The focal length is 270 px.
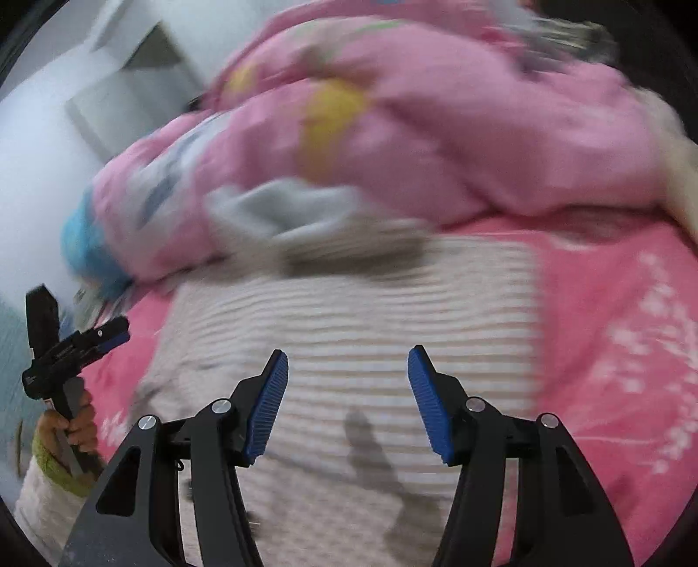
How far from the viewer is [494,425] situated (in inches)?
2.51

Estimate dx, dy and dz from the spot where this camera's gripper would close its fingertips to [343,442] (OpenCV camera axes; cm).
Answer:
(-0.3, 6.0, 2.5)

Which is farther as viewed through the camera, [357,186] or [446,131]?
[357,186]

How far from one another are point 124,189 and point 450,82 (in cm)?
46.4

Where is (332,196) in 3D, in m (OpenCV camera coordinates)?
(-0.011, -0.073, 0.202)

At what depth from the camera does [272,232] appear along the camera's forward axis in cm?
24.6

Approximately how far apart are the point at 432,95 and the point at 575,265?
201 millimetres

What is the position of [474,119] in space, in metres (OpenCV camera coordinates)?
(0.108, -0.144, 0.176)

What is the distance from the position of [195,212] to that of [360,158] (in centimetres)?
22.3

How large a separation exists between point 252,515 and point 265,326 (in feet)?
0.559

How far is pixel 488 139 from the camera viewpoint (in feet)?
0.597

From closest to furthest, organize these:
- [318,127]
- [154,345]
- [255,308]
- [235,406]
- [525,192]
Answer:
[235,406] < [525,192] < [318,127] < [255,308] < [154,345]

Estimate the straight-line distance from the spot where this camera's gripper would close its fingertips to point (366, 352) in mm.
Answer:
65

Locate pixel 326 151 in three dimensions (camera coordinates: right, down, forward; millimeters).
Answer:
(-20, -137, 242)

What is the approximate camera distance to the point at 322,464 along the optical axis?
14.9 cm

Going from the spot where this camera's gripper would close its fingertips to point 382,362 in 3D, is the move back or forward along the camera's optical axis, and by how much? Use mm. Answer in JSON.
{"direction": "forward", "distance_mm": 53}

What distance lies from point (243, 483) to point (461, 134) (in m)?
0.333

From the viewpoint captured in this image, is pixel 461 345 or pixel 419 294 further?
pixel 419 294

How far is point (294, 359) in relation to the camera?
0.211 meters

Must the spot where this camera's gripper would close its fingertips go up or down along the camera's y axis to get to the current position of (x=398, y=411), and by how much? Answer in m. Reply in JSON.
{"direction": "down", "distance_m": 0.039}

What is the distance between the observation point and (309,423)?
0.170 metres

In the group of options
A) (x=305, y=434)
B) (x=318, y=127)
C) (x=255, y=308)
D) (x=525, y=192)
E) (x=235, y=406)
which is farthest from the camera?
(x=255, y=308)

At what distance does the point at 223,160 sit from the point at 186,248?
14.5 centimetres

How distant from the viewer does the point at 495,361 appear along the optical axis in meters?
0.154

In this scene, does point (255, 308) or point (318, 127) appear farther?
point (255, 308)

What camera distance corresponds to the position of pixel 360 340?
201 millimetres

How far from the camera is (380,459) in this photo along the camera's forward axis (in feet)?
0.458
